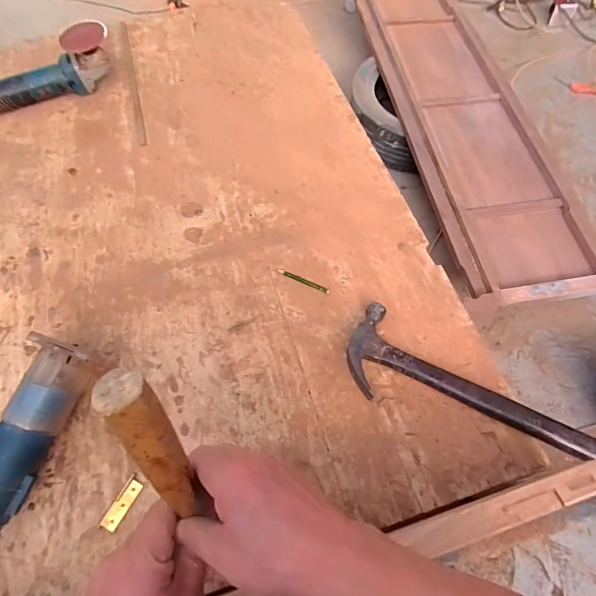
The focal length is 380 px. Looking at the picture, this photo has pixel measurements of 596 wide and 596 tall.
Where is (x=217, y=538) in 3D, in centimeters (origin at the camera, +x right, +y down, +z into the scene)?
(-5.1, 15.4, 24.5)

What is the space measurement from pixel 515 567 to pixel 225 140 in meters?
1.31

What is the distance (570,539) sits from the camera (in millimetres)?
1072

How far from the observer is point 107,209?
700 millimetres

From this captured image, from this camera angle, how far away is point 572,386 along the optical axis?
1247 mm

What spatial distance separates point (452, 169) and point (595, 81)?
1.09 metres

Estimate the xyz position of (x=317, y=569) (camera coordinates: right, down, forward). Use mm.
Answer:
(11, 159, 225)

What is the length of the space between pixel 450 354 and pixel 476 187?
1.00 metres

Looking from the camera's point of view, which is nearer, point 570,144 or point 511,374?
point 511,374

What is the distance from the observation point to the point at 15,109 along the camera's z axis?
81.1 centimetres

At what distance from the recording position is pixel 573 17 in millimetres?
1964

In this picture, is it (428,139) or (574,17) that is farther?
(574,17)

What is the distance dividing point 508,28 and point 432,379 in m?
2.33

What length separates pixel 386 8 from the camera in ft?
5.83

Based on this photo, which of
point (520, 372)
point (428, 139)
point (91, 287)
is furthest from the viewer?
point (428, 139)

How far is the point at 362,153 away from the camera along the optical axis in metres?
0.74

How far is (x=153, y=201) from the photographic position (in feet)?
2.33

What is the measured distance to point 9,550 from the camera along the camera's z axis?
1.527 ft

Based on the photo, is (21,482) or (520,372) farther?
(520,372)

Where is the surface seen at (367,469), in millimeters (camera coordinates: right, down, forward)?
(90, 224, 501)

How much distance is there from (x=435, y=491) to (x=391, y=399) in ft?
0.41

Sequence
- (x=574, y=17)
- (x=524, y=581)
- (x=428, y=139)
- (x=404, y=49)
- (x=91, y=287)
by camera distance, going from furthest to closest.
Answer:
(x=574, y=17) > (x=404, y=49) > (x=428, y=139) > (x=524, y=581) > (x=91, y=287)

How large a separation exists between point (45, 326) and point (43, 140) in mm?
434
